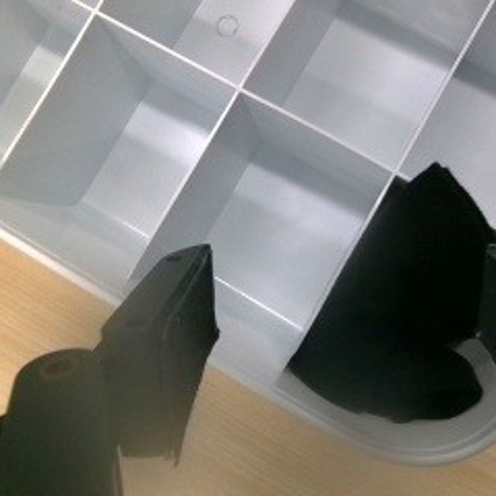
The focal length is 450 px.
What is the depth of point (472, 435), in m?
0.12
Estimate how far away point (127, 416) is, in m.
0.07
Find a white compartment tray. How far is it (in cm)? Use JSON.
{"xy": [133, 129], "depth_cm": 21.3}
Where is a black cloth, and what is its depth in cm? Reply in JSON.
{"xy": [406, 315], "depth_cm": 15.6}
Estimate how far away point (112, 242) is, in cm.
18.7
